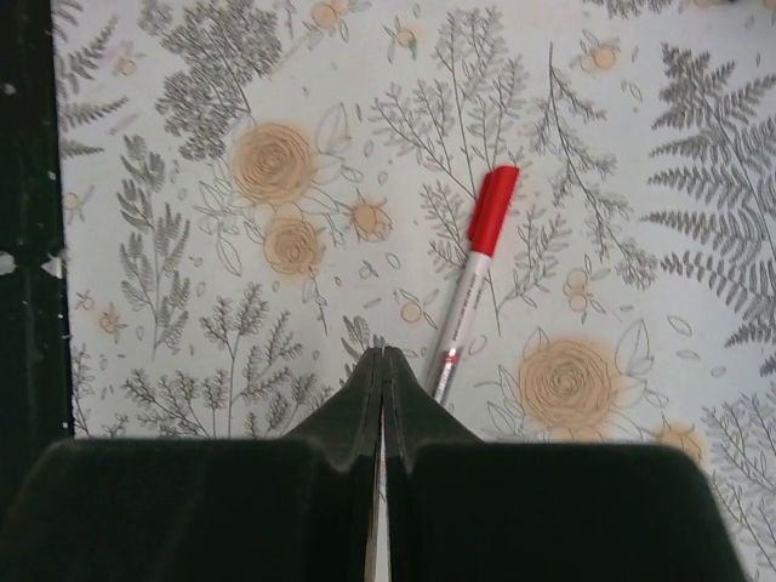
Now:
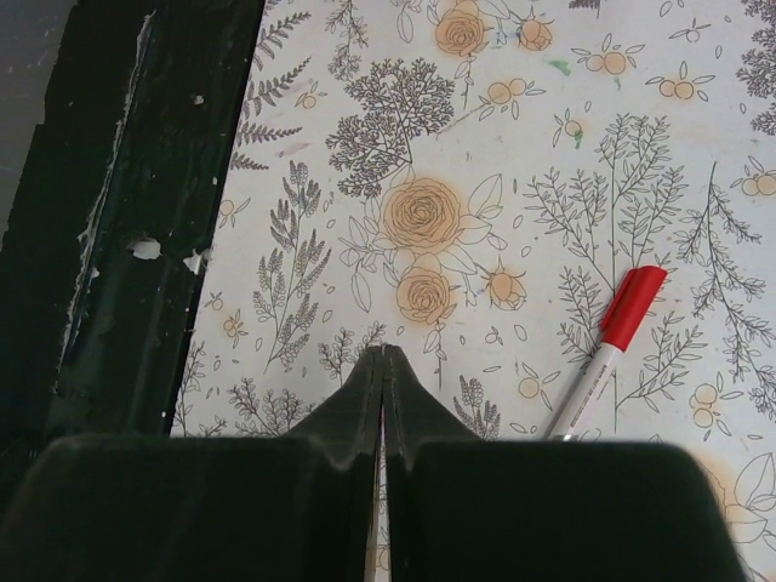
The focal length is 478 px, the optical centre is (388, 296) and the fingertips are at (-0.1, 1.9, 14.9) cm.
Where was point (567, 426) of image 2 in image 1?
[450, 340]
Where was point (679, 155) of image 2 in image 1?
[515, 44]
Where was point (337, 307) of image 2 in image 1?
[209, 277]
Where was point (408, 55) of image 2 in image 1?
out of view
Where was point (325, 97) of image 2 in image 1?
[144, 58]
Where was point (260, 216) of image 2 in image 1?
[107, 202]
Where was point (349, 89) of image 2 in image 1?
[167, 43]
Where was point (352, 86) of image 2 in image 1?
[169, 40]
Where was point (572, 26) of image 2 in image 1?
out of view
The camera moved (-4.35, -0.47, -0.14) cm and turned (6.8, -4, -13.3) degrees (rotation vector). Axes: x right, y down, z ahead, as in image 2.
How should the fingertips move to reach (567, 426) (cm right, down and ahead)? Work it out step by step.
Match in image 1: (450, 340)
Lens distortion: small
Without the rotation = (450, 340) rotated by (-6.8, 4, 13.3) degrees = (467, 416)
Parallax in x = 467 - 567 = -100 px
Pixels from centre = 467 - 388 = 79 px
Depth = (focal length · move right - pixels from centre · move ahead) / parallax = (478 · (-4.35) - 79 · (-0.14)) / (-100) = (-2079.3 - (-11.06)) / (-100) = -2068.24 / (-100) = 20.7 cm
Right of the camera = (x - centre x) · depth / focal length = (567 - 388) · 20.7 / 478 = 7.8 cm
Down from the camera = (y - centre y) · depth / focal length = (426 - 296) · 20.7 / 478 = 5.6 cm
From the fingertips = (right, down, depth) - fingertips = (7.8, 5.6, 20.7) - (-0.1, 1.9, 14.9) = (7.9, 3.7, 5.8) cm
Between the fingers? no
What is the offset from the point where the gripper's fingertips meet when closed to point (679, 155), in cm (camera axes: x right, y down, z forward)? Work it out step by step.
Match in image 1: (515, 44)
Lens distortion: small
Without the rotation = (515, 44) rotated by (-6.8, 4, 13.3) degrees = (591, 145)
Parallax in x = 591 - 679 = -88 px
Pixels from centre = 591 - 388 = 203 px
Depth = (focal length · move right - pixels from centre · move ahead) / parallax = (478 · (-4.35) - 203 · (-0.14)) / (-88) = (-2079.3 - (-28.42)) / (-88) = -2050.88 / (-88) = 23.3 cm
Right of the camera ≈ 14.4 cm
Down from the camera ≈ -6.9 cm
From the fingertips = (right, down, depth) - fingertips = (14.4, -6.9, 23.3) - (-0.1, 1.9, 14.9) = (14.5, -8.8, 8.4) cm
Between the fingers? no
